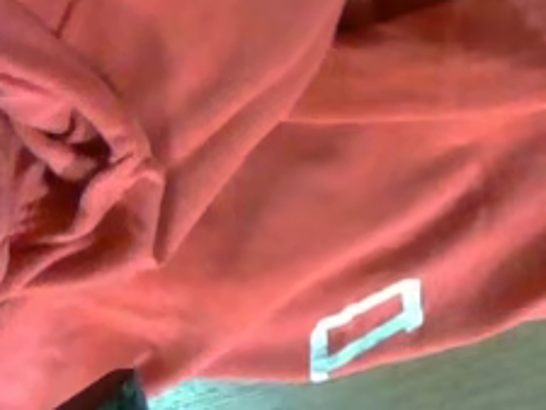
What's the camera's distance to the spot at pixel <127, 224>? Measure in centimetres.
around 21.3 centimetres

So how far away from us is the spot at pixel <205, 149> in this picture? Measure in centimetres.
around 20.5 centimetres

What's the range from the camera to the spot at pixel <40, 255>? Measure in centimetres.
around 20.9 centimetres

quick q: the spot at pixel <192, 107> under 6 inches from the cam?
no

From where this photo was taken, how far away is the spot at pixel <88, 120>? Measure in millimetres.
around 196 millimetres

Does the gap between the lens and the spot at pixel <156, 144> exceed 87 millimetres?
yes

